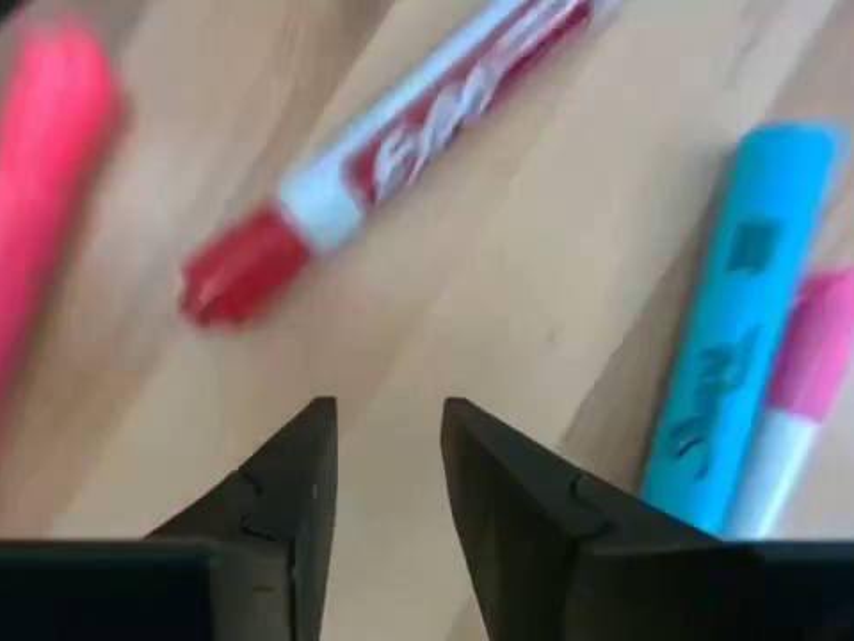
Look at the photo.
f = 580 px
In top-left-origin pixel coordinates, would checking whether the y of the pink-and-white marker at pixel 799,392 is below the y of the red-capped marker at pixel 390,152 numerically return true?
no
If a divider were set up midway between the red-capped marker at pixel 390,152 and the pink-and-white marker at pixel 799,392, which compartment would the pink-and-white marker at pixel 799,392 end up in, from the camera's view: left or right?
right
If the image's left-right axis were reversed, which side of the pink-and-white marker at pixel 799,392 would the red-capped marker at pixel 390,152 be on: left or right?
right
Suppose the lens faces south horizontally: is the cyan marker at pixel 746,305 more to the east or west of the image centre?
west
